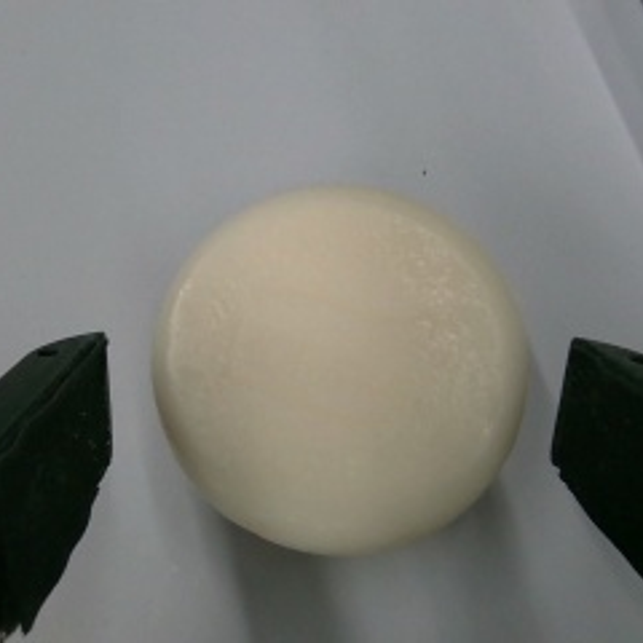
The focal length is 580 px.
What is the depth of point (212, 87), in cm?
14.7
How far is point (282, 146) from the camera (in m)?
0.14
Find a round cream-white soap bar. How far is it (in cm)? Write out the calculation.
Position in the image: (341, 352)
Edges: (154, 371), (526, 371)
Size in the image = 526 - 154 = 372 px
True size ≈ 6.0 cm
Depth = focal length · true size / size in the image = 580 · 6.0 / 372 = 9.4 cm
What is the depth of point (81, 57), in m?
0.15
